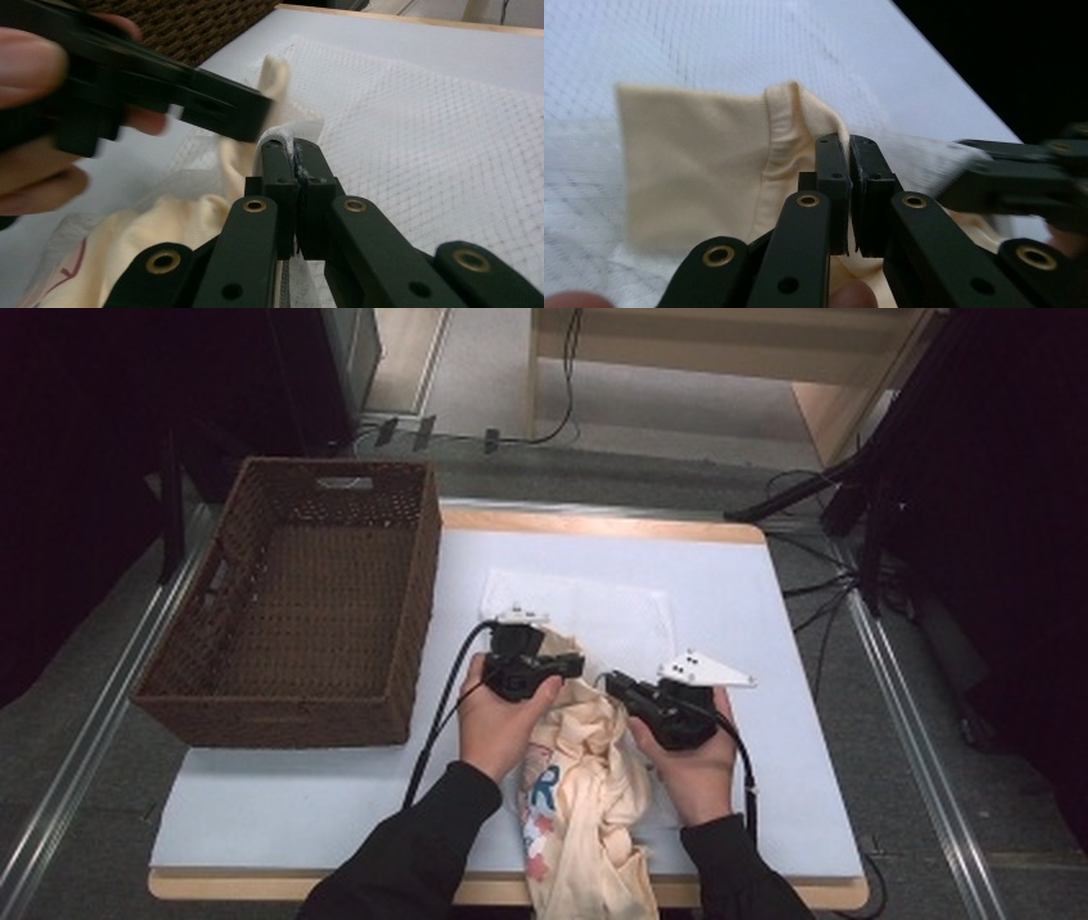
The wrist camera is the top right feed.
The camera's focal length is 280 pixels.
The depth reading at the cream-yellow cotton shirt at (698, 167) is 13.2 cm.
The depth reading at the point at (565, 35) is 16.3 cm.
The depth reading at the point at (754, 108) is 13.7 cm.
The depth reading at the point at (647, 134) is 12.5 cm.
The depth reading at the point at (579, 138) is 13.8 cm.
